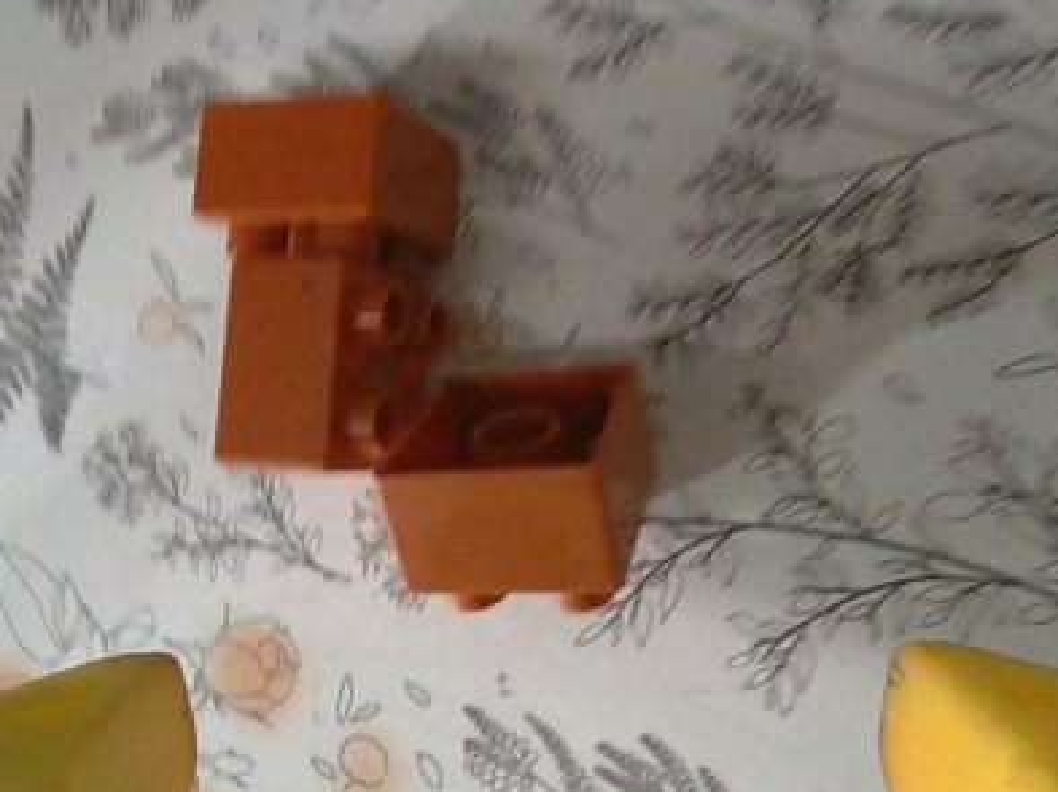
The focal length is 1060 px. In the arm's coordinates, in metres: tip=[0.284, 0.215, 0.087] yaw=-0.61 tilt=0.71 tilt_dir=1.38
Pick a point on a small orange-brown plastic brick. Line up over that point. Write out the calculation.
Small orange-brown plastic brick: at (520, 483)
Where the gripper would land: (692, 621)
Error right in the picture: about -0.014 m
Error up in the picture: about 0.020 m
Picture right, in the arm's axes = (cos(yaw), sin(yaw)) = (cos(-0.61), sin(-0.61)) = (0.820, -0.573)
Picture up, in the arm's axes = (-sin(yaw), cos(yaw)) = (0.573, 0.820)
Move = error right * picture right + error up * picture up = -0.014 * (0.820, -0.573) + 0.020 * (0.573, 0.820) = (0.000, 0.024) m
Target = tip + move = (0.284, 0.215) + (0.000, 0.024) = (0.284, 0.239) m
Distance to move = sqrt(0.000^2 + 0.024^2) = 0.024 m
Already lined up (within 0.02 m)? 0.024 >= 0.02, so no
